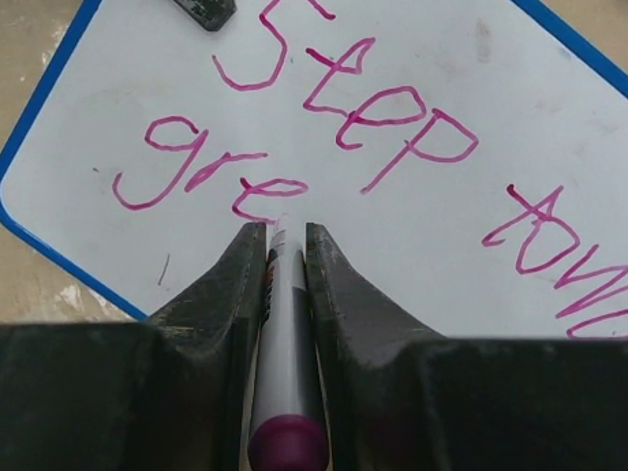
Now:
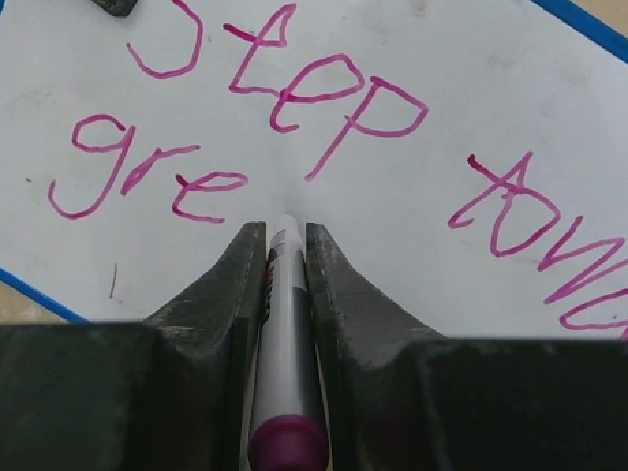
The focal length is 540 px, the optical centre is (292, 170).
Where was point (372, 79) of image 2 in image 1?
[433, 111]
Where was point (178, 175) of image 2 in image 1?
[242, 178]
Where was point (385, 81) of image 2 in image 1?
[445, 113]
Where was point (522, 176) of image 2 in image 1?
[551, 206]
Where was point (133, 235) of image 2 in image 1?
[190, 229]
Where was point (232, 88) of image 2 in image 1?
[306, 105]
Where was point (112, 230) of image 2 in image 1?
[171, 222]
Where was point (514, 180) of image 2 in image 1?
[544, 209]
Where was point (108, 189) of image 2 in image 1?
[173, 185]
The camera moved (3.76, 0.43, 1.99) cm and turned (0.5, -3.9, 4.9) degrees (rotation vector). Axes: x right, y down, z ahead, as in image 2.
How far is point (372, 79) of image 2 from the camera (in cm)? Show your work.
Match in image 1: (433, 111)
Lens distortion: small
Without the rotation = (433, 111) rotated by (-0.5, 3.9, -4.9) degrees = (467, 101)
Disparity in x = 467 - 372 = 95 px
Pixels from centre = 467 - 292 = 175 px
Depth = (focal length · move right - pixels from centre · move ahead) / disparity = (540 · 3.76 - 175 · 1.99) / 95 = (2030.4 - 348.25) / 95 = 1682.15 / 95 = 17.7 cm
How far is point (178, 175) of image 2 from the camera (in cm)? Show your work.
Match in image 1: (242, 178)
Lens distortion: small
Without the rotation = (242, 178) rotated by (-0.5, 3.9, -4.9) degrees = (280, 185)
Disparity in x = 280 - 178 = 102 px
Pixels from centre = 280 - 292 = -12 px
Depth = (focal length · move right - pixels from centre · move ahead) / disparity = (540 · 3.76 - (-12) · 1.99) / 102 = (2030.4 - (-23.88)) / 102 = 2054.28 / 102 = 20.1 cm
